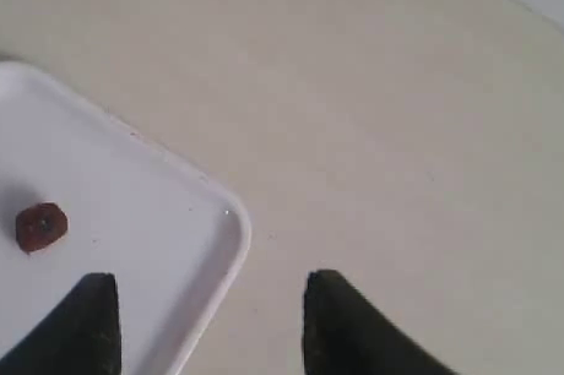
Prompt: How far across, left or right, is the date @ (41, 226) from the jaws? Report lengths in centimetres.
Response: left 8.7 centimeters

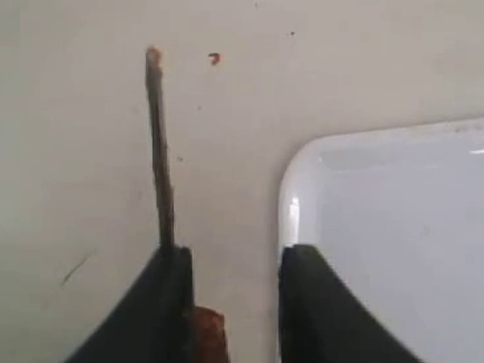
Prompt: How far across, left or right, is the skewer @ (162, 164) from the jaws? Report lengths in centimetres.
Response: left 4.3 centimeters

